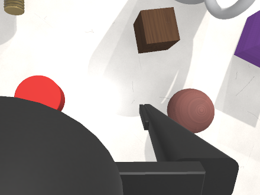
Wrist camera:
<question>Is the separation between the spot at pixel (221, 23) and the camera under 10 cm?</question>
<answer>No</answer>
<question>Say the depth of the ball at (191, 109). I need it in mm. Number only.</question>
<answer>182</answer>
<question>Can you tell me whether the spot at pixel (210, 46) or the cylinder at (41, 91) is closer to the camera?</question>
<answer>cylinder at (41, 91)</answer>
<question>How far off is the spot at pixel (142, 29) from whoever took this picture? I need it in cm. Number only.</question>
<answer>19.2</answer>
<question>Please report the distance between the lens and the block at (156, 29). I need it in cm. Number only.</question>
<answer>18.9</answer>
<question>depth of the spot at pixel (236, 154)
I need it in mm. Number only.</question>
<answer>229</answer>
